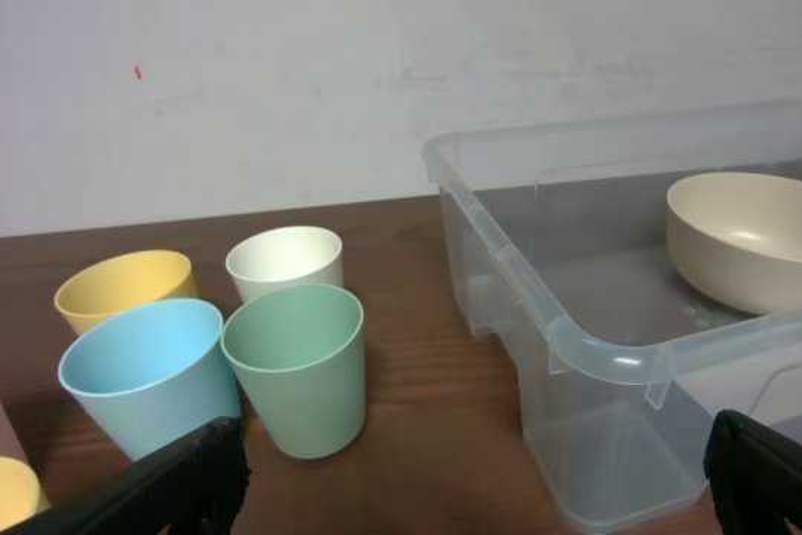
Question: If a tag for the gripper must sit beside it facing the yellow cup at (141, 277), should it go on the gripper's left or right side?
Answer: Left.

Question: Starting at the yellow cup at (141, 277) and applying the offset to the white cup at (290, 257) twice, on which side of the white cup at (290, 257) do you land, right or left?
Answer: Right.

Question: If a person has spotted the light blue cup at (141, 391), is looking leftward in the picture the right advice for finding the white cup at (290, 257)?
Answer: No.

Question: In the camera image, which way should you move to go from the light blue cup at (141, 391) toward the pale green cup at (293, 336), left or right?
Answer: Right.

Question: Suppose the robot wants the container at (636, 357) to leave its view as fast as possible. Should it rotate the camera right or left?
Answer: Left.

